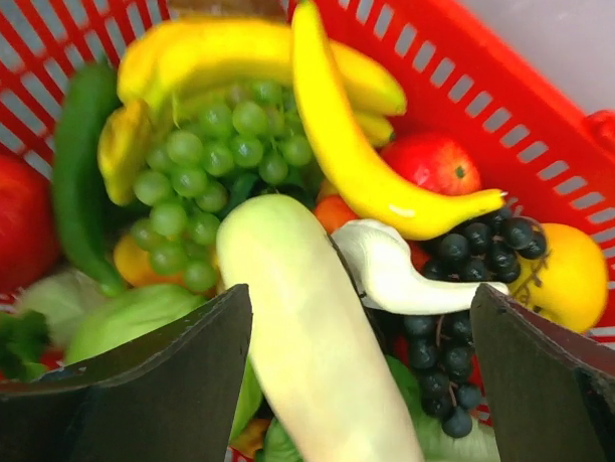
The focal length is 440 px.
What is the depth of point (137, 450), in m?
0.074
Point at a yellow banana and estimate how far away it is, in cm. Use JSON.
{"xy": [422, 211], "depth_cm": 25.2}
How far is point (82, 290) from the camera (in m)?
0.250
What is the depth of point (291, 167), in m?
0.269
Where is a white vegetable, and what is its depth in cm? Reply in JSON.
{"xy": [401, 292], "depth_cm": 23.2}
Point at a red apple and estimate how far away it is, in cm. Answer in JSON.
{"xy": [425, 156], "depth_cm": 28.6}
